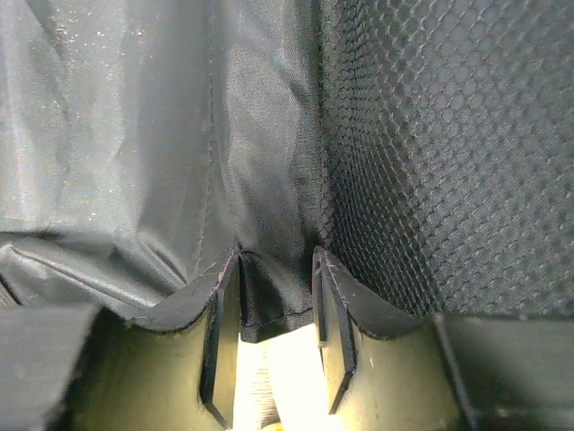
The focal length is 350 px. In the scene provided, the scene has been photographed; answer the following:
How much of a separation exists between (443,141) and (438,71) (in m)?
0.02

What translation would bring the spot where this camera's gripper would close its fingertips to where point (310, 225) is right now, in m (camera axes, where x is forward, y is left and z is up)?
(0.001, -0.012, 0.013)

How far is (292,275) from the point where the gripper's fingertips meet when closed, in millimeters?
9

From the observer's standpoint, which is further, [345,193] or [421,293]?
[345,193]

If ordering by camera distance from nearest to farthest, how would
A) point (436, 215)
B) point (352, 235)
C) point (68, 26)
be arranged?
point (436, 215) < point (352, 235) < point (68, 26)

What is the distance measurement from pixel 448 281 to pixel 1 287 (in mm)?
218

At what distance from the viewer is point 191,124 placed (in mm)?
176

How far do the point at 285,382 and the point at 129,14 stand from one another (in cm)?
19.0

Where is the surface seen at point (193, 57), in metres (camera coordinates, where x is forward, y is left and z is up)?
(0.167, 0.045, 0.075)

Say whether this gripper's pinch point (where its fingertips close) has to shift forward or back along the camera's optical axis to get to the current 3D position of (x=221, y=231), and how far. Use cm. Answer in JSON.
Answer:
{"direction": "forward", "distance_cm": 2.6}

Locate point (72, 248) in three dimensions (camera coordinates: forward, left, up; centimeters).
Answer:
(18.9, 11.8, -1.8)

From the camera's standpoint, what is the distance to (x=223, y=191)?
0.17 metres

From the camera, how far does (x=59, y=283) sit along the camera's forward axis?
0.624ft

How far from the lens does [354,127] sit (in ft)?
0.45

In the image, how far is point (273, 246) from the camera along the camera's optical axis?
15.0 centimetres

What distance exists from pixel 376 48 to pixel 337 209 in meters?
0.06

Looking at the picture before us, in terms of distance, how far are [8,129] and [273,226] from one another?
6.04 inches

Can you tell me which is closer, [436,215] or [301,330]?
[436,215]

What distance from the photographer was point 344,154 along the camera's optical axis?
0.14m

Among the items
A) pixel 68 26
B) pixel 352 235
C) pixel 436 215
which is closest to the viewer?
pixel 436 215

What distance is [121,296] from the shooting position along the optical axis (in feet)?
0.60

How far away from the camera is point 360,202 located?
13.8 cm

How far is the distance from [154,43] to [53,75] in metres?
0.06

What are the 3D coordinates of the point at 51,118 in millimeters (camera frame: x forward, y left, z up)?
(186, 127, 51)

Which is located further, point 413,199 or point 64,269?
point 64,269

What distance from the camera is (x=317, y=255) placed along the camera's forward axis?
0.439 ft

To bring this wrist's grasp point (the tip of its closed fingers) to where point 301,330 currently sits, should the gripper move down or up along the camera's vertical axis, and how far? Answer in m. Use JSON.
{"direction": "down", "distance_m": 0.031}
